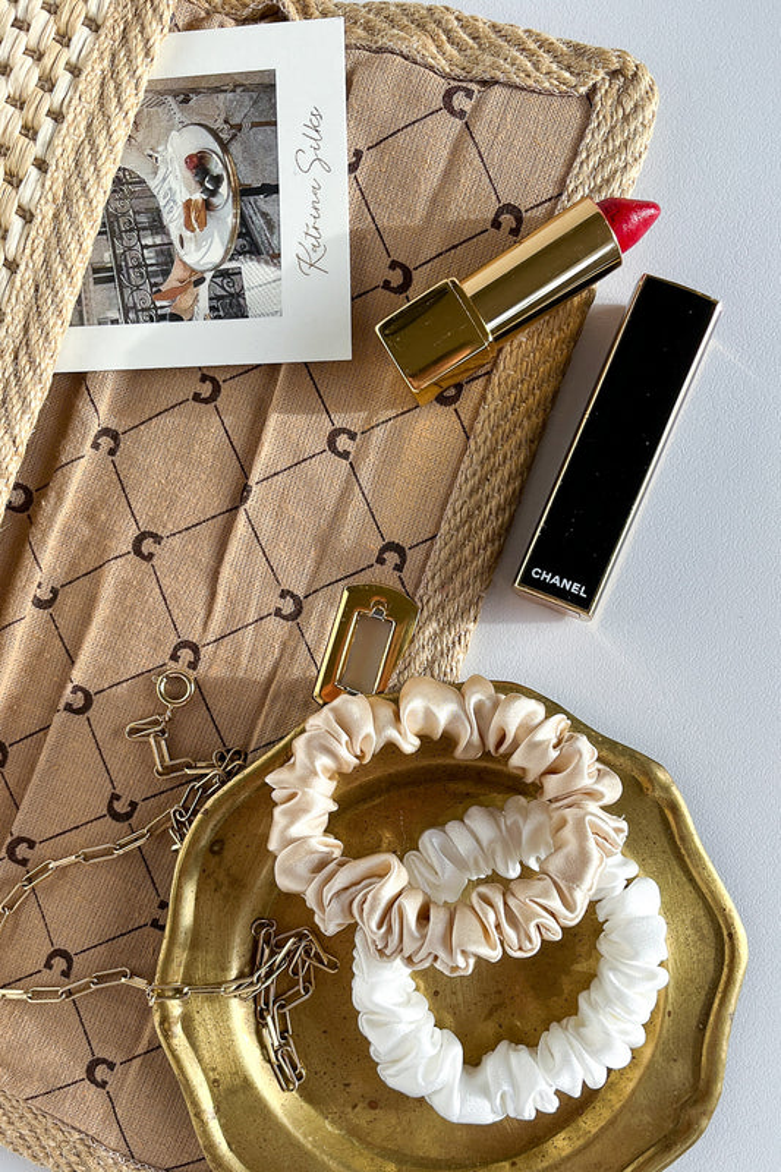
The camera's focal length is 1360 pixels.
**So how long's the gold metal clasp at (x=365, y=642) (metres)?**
I'd say 0.029 m.

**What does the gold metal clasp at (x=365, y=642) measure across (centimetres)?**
Close to 1.6 cm.

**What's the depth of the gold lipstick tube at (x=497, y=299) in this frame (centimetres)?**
I'd estimate 28.5 cm.

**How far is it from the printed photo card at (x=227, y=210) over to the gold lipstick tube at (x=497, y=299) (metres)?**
Roughly 0.067 m in a straight line.

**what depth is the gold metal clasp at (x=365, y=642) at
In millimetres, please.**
The gold metal clasp at (x=365, y=642) sits about 297 mm away.

